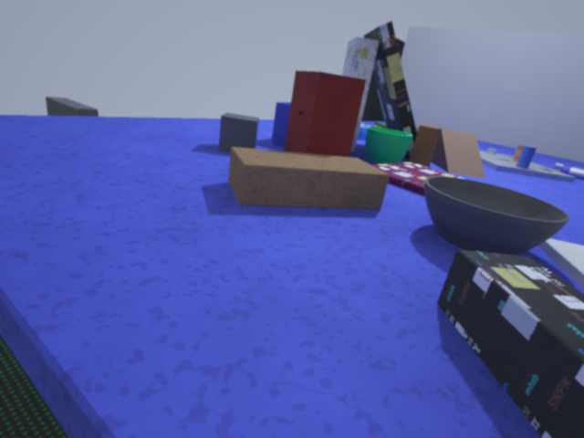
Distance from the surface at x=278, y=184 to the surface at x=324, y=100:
13.3 centimetres
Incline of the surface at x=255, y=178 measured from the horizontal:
90°
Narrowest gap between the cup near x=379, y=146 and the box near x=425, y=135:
1.0 centimetres
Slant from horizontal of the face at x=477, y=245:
53°
